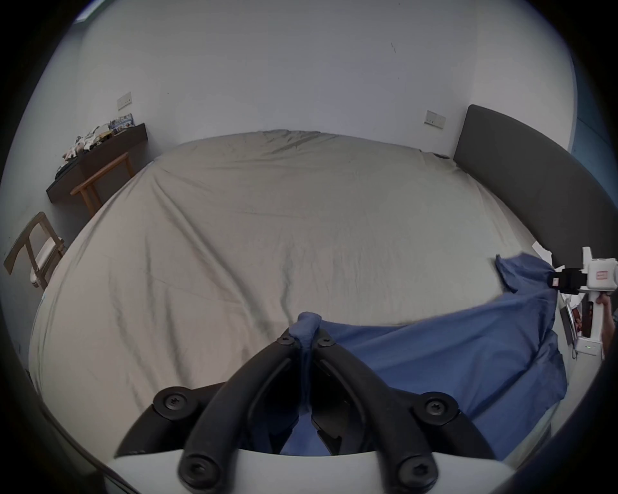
What depth does the camera see the point at (x=435, y=149) at (cm)?
Around 100.4 cm.
What depth does the camera see the point at (x=403, y=244) at (cm)?
Around 32.5 cm.
What depth does the camera see the point at (x=314, y=259) at (cm)?
Around 28.8 cm.
What depth does the camera see the point at (x=340, y=220) at (cm)?
Around 36.2 cm.
What depth does the camera see the point at (x=448, y=165) at (cm)?
Around 86.7 cm.
What depth does the camera see the point at (x=319, y=86) at (cm)?
Around 76.4 cm.
Please tell me the depth of the point at (x=290, y=246) as seen from the camera. I need it in cm.
Around 30.5 cm.
Length of the straight line joining the point at (x=314, y=259) and the point at (x=403, y=244) (cm)?
Around 18.0 cm.
